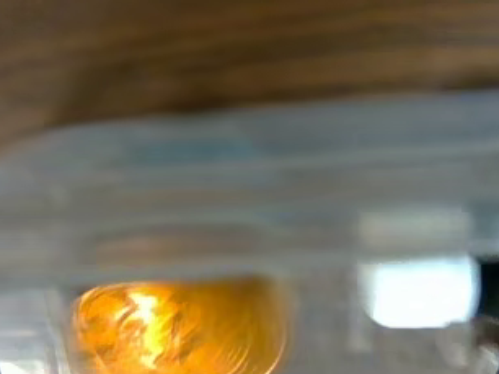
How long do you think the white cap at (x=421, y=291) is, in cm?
2.6 cm
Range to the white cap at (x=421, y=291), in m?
0.122 m
